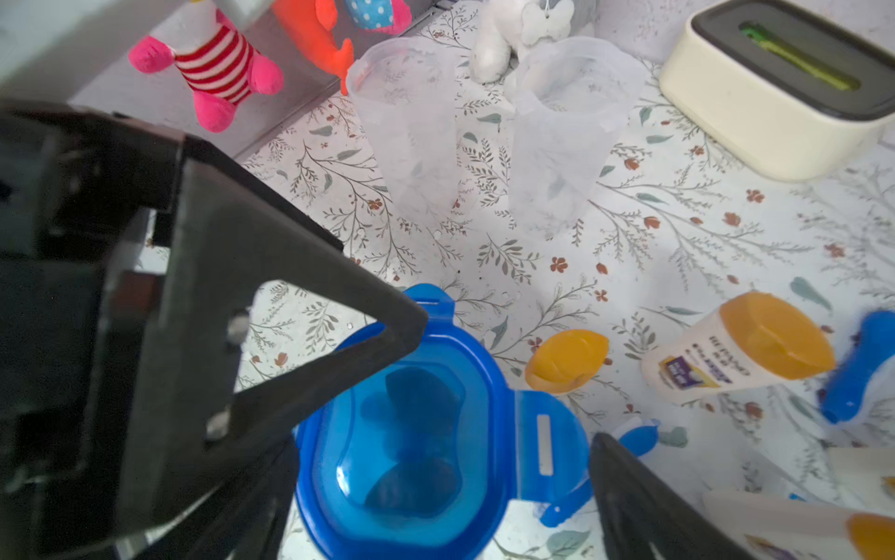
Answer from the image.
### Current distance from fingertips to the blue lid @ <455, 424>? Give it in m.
0.025 m

